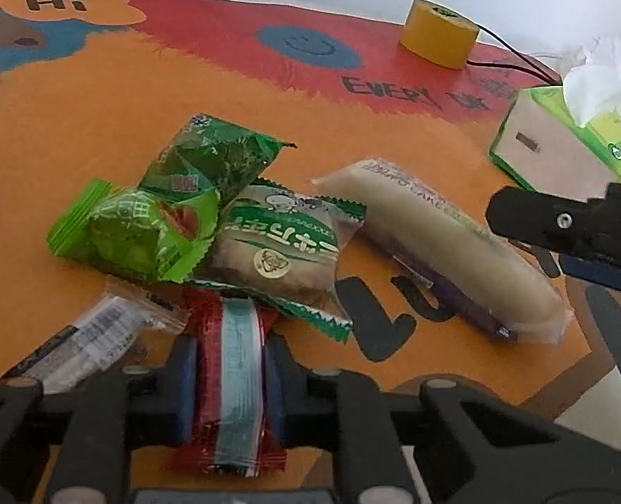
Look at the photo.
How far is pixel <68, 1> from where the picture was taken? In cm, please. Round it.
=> 38
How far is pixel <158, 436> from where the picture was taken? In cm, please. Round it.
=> 10
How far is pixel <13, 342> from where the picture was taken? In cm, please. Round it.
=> 15
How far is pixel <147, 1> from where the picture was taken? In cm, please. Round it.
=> 42
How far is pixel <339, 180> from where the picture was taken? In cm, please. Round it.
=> 24
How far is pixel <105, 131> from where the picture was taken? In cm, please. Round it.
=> 25
